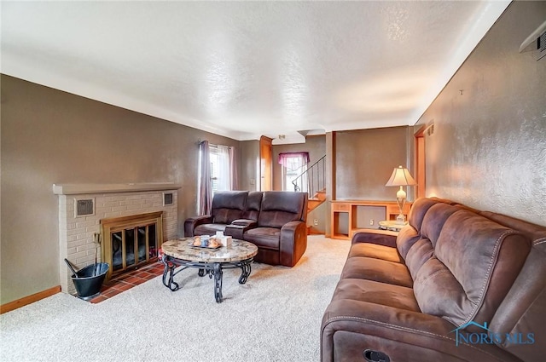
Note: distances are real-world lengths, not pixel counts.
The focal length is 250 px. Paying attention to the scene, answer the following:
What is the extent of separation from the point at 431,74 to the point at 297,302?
111 inches

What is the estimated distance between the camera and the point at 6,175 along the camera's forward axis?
7.74 feet

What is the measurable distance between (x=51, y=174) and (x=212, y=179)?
290cm

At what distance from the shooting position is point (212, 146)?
535cm

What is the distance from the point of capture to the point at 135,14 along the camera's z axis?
5.63 feet

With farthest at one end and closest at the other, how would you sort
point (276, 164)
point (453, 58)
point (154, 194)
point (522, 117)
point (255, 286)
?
point (276, 164), point (154, 194), point (255, 286), point (453, 58), point (522, 117)

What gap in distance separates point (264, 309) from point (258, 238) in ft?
4.41

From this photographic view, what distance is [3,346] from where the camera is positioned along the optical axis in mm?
1875

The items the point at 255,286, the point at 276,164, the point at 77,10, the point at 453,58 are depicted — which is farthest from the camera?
the point at 276,164

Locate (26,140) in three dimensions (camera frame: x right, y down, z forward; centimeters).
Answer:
(-245, -40, 250)

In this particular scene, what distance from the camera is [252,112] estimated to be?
13.9ft

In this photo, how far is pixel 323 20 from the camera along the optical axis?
1.79m

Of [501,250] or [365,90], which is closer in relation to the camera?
[501,250]

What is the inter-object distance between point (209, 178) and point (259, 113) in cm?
163

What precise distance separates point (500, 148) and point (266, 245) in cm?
279

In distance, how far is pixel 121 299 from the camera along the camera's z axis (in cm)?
259

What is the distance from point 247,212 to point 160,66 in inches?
106

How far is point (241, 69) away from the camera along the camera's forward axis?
2.59m

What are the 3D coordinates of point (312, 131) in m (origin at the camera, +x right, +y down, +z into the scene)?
(0.96, -1.19, 6.07)

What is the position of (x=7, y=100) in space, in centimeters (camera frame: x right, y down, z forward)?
(-251, -77, 238)

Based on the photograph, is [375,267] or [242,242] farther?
[242,242]

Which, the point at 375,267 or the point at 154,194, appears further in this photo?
the point at 154,194

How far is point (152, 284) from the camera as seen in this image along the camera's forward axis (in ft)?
9.70
